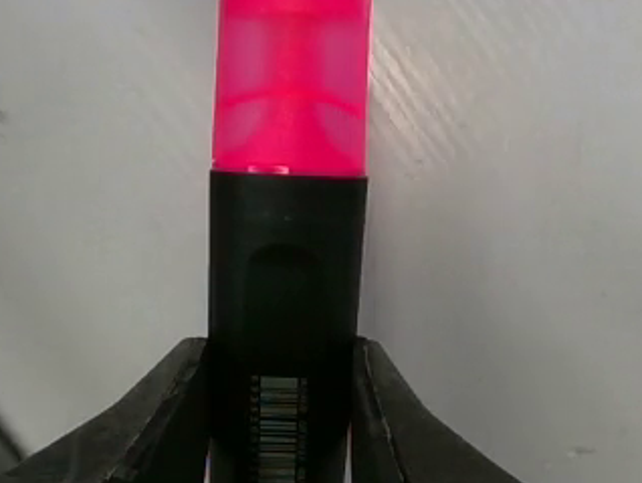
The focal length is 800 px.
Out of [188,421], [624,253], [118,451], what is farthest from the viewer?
[624,253]

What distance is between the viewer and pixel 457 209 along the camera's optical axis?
0.589 feet

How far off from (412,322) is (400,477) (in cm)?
10.0

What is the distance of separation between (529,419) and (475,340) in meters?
0.022

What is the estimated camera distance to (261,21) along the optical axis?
0.428 ft

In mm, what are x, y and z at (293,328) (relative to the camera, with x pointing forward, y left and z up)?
(134, 5, -15)

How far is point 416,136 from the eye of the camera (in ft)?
0.589

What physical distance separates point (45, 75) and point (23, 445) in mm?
89

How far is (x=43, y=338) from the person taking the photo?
188 mm

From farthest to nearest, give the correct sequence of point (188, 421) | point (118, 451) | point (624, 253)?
point (624, 253) → point (188, 421) → point (118, 451)

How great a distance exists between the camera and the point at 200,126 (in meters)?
0.183

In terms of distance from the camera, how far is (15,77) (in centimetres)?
18.6

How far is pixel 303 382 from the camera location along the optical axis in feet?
0.445

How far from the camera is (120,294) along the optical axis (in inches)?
7.34

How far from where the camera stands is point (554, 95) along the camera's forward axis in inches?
6.96

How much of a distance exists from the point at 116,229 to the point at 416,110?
0.075 m

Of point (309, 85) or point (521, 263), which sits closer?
point (309, 85)

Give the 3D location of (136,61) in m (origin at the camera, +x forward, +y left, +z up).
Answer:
(0.184, 0.043, 0.042)

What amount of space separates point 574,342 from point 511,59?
0.065 m

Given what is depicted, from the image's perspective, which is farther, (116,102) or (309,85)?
(116,102)

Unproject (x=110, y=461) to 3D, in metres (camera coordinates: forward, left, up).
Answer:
(0.087, 0.023, -0.025)

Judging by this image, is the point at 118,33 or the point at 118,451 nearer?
the point at 118,451

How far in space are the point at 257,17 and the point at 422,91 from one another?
2.31 inches
